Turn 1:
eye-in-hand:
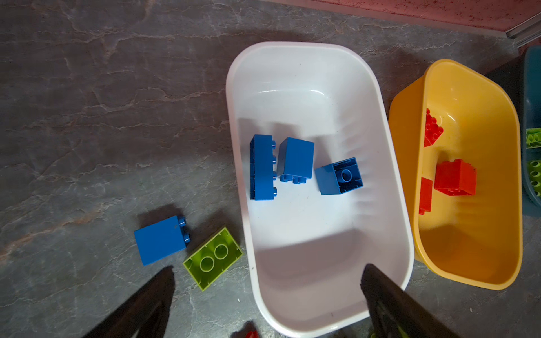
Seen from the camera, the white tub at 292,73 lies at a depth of 22.3 cm.
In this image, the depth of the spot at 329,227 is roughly 23.7 cm.
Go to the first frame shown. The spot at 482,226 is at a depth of 26.0 cm.
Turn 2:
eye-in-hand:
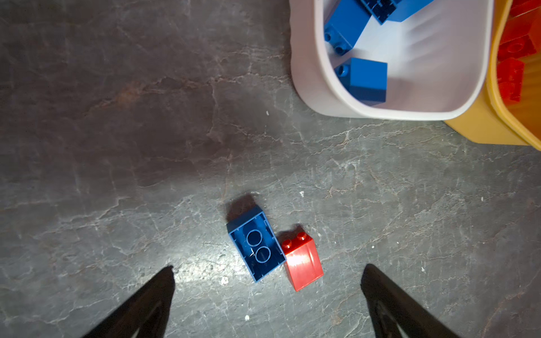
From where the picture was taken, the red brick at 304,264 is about 17.8 cm away.
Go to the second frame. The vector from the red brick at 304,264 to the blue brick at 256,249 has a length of 5.2 cm.
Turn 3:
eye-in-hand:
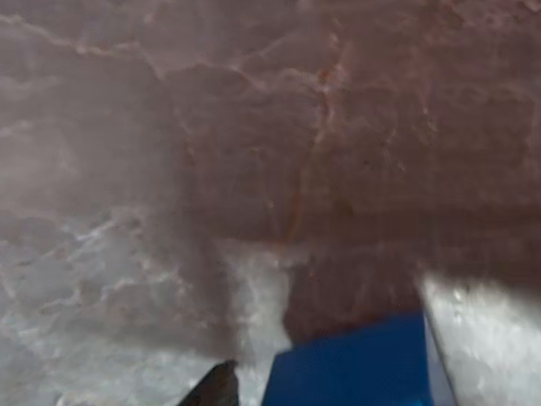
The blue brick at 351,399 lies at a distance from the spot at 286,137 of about 4.4 cm.
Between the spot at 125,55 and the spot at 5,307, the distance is 5.9 cm.
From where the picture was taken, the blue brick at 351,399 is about 8.8 cm away.
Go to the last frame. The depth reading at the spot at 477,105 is 7.8 cm.
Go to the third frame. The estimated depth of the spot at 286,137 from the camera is 9.0 cm.
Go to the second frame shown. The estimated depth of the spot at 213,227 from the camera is 16.7 cm.
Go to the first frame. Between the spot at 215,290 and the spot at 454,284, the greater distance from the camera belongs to the spot at 454,284.
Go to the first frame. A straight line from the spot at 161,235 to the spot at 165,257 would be 1.9 cm long.
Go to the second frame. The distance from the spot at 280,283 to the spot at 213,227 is 8.8 cm.
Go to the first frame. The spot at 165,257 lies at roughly 18.0 cm from the camera.
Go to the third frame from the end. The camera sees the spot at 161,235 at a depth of 18.1 cm.
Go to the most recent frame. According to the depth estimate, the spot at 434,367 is 9.1 cm from the camera.
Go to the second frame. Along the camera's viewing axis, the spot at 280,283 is 19.0 cm out.
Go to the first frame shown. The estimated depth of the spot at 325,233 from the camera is 23.4 cm.
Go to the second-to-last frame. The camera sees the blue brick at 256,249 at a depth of 15.8 cm.
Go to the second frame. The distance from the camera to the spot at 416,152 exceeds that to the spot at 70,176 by 9.8 cm.
